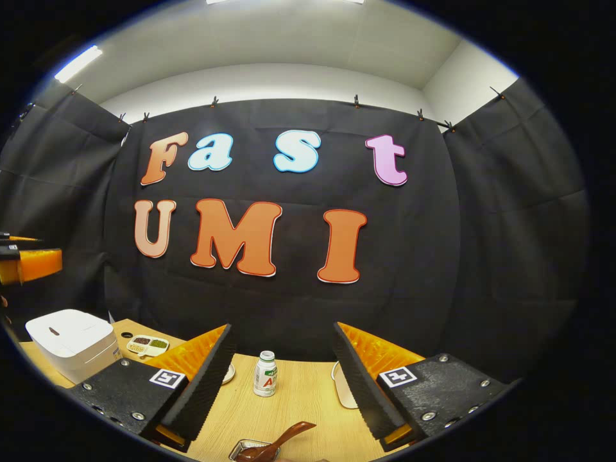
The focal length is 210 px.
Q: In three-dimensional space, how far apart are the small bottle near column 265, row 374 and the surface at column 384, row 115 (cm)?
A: 126.3cm
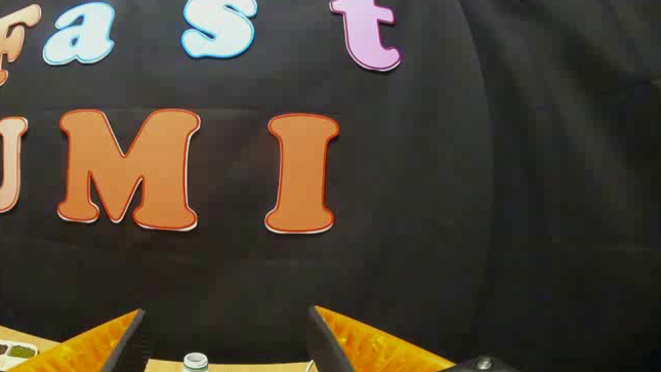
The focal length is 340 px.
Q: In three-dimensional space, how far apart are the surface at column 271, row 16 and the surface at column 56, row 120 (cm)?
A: 62.3cm
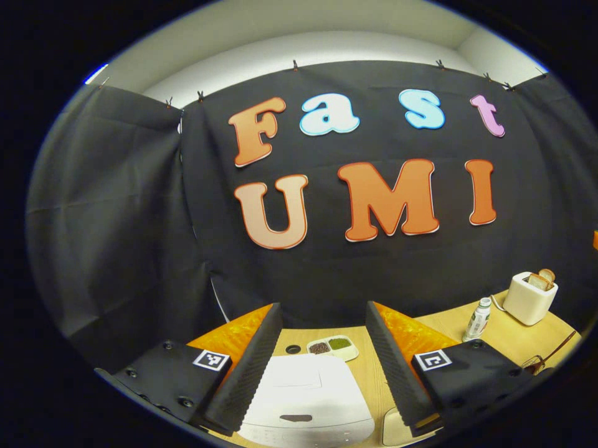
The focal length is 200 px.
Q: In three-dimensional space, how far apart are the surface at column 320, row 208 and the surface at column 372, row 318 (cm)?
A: 65.0cm
